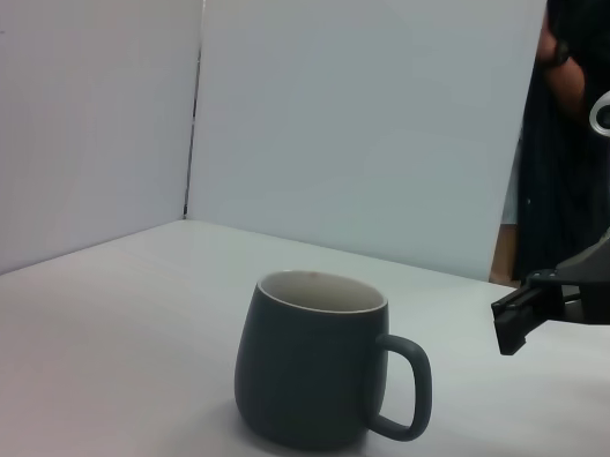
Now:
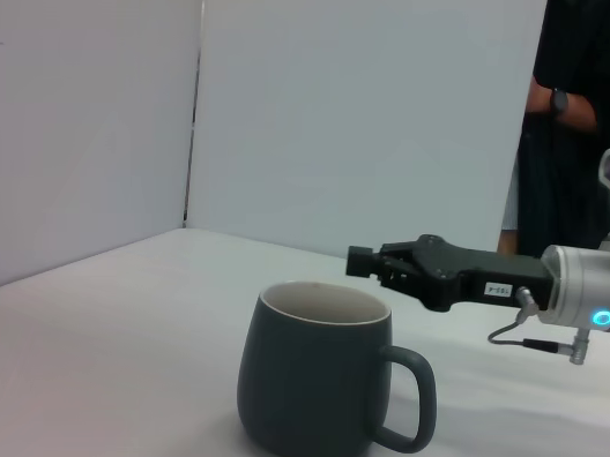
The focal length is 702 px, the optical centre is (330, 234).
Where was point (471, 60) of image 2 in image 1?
[472, 54]
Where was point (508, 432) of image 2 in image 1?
[504, 422]
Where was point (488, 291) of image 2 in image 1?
moved
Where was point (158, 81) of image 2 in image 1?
[159, 72]
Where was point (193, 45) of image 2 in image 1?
[194, 37]
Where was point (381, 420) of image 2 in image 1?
[377, 409]
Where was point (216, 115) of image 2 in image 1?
[217, 108]
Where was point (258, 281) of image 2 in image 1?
[255, 270]
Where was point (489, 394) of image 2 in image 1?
[485, 385]
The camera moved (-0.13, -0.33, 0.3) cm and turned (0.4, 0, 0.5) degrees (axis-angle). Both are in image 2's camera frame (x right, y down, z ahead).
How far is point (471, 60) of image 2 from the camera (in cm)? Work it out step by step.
Match in image 1: (472, 54)
Lens distortion: small
Corrected for the turn = (472, 54) rotated by (-0.4, 0, -0.5) degrees = (470, 58)
Shift in y = 58 - 60 = -2 px, too small to triangulate
Depth: about 84.7 cm
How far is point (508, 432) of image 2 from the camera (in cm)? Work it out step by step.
Match in image 1: (504, 422)
Lens distortion: small
Corrected for the turn = (504, 422) rotated by (-0.4, 0, -0.5) degrees = (506, 426)
Shift in y = 426 - 432 = -6 px, too small to triangulate
Depth: about 48.3 cm
